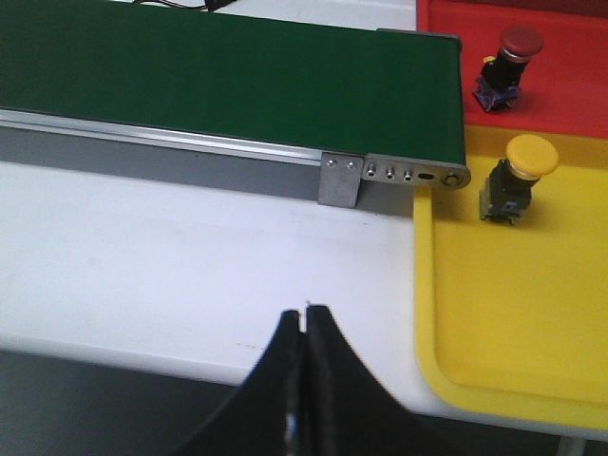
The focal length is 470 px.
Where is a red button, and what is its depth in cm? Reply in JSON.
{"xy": [520, 40], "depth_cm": 41.9}
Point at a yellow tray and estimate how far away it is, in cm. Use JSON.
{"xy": [511, 298], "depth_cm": 36.5}
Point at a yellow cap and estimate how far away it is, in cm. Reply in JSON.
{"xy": [533, 156], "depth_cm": 34.6}
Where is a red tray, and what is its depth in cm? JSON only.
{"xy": [564, 81], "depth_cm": 50.5}
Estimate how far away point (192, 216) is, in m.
0.403
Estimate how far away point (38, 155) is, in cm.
44.1
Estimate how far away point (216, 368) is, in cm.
33.3
